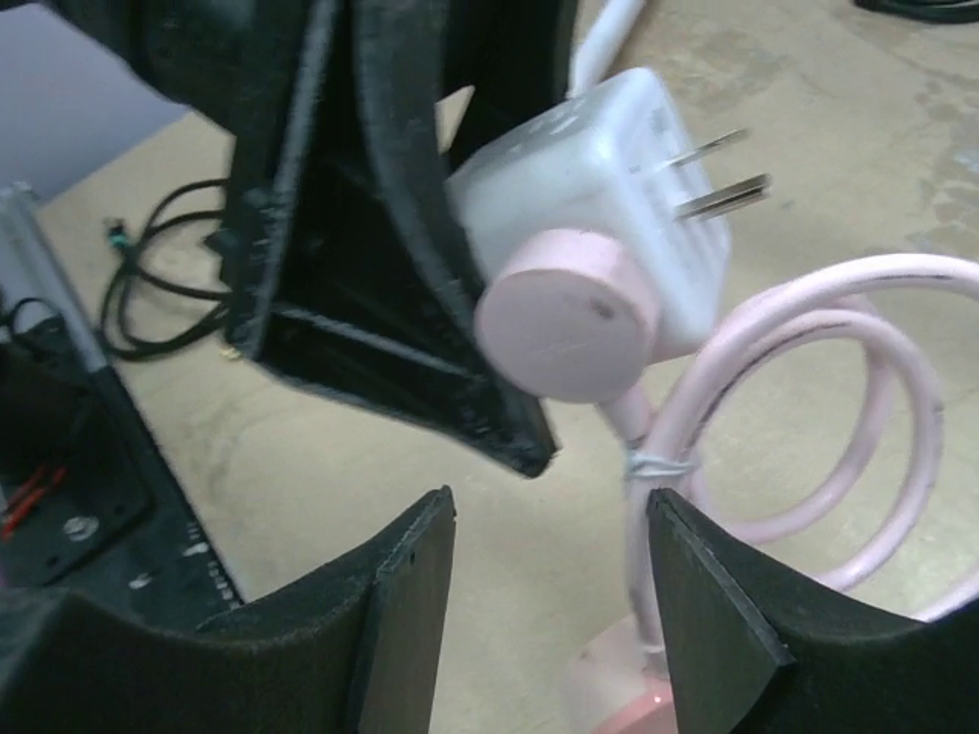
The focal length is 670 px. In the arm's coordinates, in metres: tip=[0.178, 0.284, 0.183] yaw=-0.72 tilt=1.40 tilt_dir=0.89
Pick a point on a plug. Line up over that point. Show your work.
Plug: at (588, 199)
Going straight down, the gripper lands at: (637, 648)
Gap right in the picture ≈ 0.017 m (as if seen from straight overhead; perspective puts the point's pixel left of the landing spot)
Gap up in the picture ≈ 0.043 m
Picture right, in the arm's axes = (cos(yaw), sin(yaw)) = (cos(-0.72), sin(-0.72)) = (0.752, -0.659)
Picture up, in the arm's axes = (-sin(yaw), cos(yaw)) = (0.659, 0.752)
Move = gap right * picture right + gap up * picture up = 0.017 * (0.752, -0.659) + 0.043 * (0.659, 0.752) = (0.041, 0.021) m
Goal = tip + move = (0.178, 0.284) + (0.041, 0.021) = (0.219, 0.305) m
Length of the move = sqrt(0.041^2 + 0.021^2) = 0.046 m
Already lined up (within 0.02 m)? 0.046 >= 0.02, so no
